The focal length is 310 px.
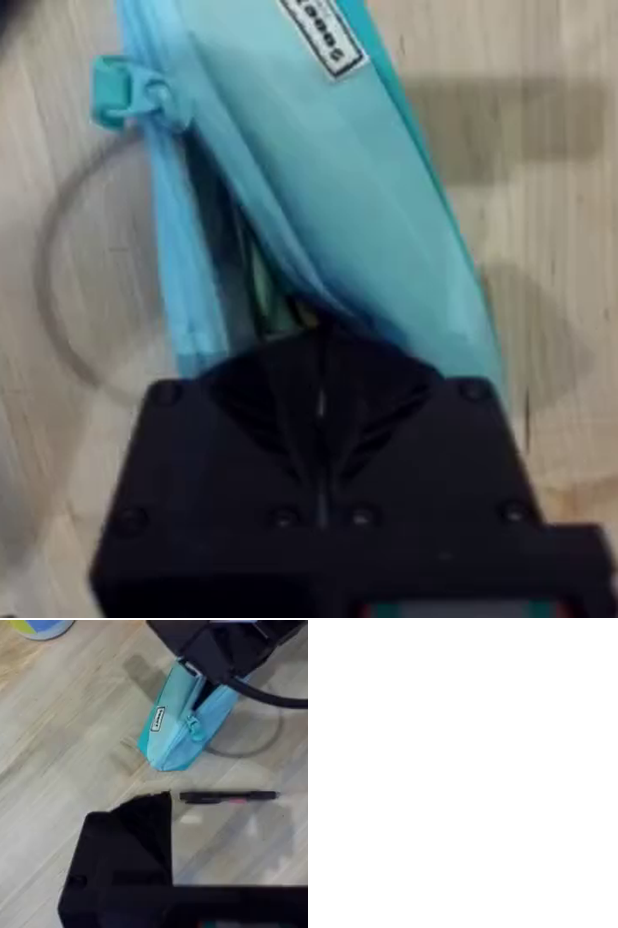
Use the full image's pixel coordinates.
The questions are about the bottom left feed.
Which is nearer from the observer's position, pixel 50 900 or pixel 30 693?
pixel 50 900

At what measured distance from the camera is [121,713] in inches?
17.63

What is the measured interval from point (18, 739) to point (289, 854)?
40.8 centimetres

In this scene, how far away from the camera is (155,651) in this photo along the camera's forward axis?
45.4cm

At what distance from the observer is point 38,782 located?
0.45 meters

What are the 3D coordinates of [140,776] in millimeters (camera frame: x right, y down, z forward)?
(-18, 4, 434)

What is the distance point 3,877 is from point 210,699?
0.36 metres

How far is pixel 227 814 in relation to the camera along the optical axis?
1.363 ft

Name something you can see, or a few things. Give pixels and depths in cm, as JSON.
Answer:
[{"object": "pen", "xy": [227, 798], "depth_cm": 41.2}]

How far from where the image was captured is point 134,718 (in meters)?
0.45

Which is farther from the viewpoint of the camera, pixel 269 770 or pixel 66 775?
pixel 66 775

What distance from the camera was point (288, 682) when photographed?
1.406 feet

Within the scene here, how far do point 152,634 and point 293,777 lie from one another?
11.31 inches

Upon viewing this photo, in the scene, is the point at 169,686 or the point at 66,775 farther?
the point at 66,775

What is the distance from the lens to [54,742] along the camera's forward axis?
0.45m

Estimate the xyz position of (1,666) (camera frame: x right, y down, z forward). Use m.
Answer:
(-0.224, -0.158, 0.476)

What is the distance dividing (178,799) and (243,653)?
0.721ft

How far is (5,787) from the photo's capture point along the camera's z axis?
0.45 metres
